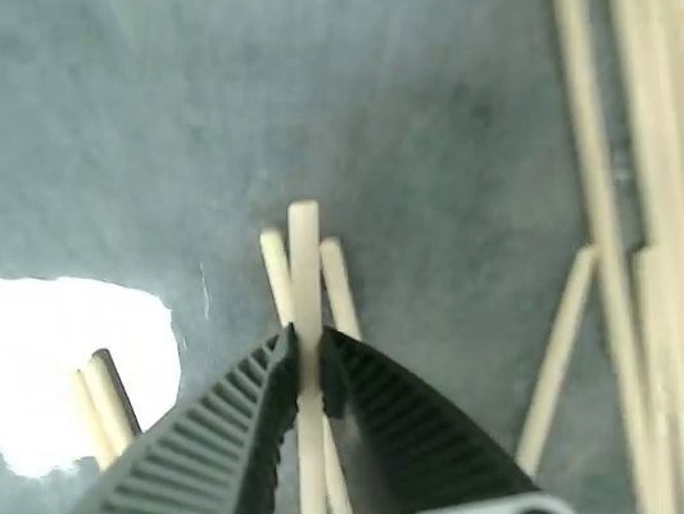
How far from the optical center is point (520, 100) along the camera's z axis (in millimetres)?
150

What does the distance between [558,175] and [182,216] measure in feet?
0.327

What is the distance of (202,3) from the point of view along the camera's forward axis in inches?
5.42

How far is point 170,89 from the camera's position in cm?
14.1

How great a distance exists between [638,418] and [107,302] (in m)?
0.153

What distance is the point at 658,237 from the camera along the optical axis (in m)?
0.158

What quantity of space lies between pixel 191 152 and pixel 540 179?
0.300 ft

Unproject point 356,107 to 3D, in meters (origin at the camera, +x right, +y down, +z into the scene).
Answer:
(0.004, -0.038, 0.146)

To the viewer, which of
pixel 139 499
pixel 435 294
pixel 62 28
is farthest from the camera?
pixel 435 294

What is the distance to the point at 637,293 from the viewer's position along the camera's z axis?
163mm

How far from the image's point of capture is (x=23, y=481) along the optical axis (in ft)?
0.516

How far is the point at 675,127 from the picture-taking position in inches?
6.02

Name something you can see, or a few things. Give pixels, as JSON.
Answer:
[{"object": "single held chopstick", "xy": [304, 262]}]

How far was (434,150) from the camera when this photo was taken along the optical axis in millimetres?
151

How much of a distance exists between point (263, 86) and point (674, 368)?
139 mm

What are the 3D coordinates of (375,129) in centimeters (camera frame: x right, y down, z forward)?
(0.9, -3.3, 14.8)

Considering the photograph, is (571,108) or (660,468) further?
(660,468)

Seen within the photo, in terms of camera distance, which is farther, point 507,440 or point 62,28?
point 507,440
